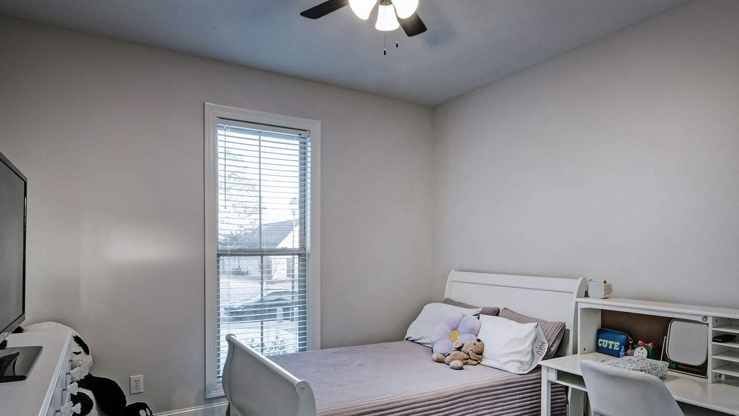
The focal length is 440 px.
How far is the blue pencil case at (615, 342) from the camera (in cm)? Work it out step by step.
Edge pixels: (597, 342), (630, 342)
Actual size ≈ 22.6 cm
Apparent size = 630 − 597 = 33 px
Depth = focal length × actual size ÷ apparent size = 440 × 22.6 ÷ 33 = 301.3 cm
